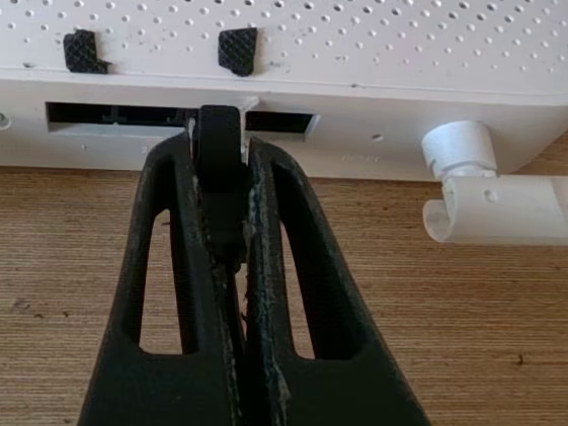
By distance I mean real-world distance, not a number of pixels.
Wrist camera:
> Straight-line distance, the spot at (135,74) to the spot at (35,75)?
1.9 cm.
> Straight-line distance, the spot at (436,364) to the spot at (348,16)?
7.4 cm.
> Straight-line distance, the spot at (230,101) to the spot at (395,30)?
3.7 cm.
